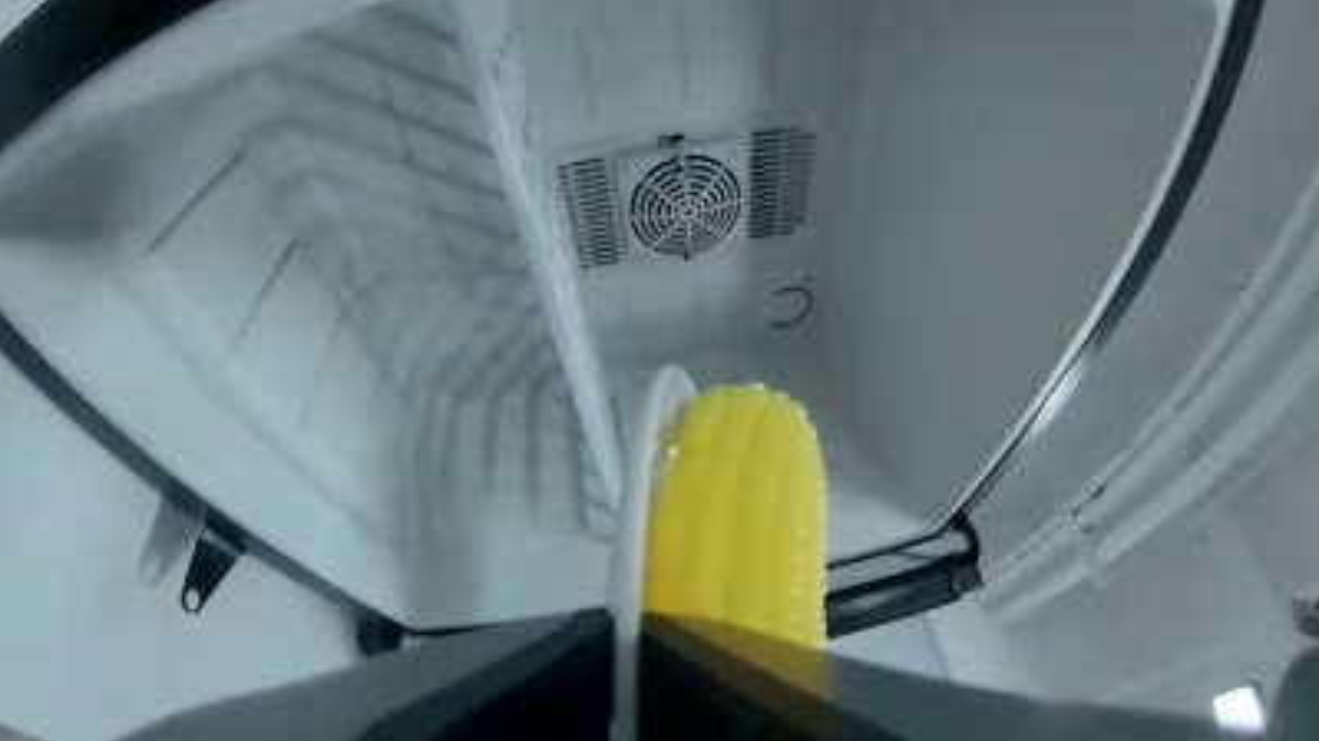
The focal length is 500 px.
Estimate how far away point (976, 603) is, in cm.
233.4
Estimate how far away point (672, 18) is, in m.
0.250
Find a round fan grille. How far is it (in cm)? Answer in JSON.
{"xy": [685, 203], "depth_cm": 33.8}
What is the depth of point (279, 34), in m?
0.079
